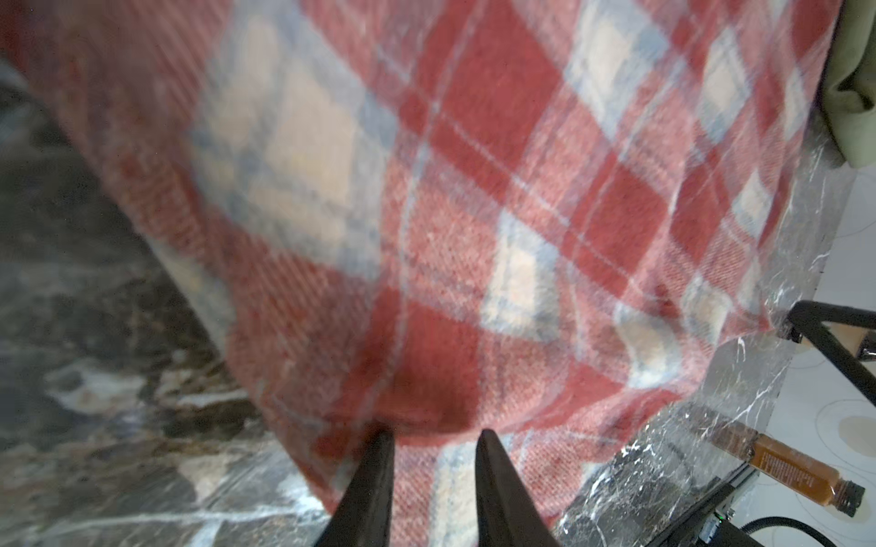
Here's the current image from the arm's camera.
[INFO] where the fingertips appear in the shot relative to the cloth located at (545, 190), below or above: below
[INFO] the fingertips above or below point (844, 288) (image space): below
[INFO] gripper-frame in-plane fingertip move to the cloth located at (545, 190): right by 3.8 centimetres, up by 6.5 centimetres
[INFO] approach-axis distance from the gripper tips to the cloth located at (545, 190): 4.2 centimetres
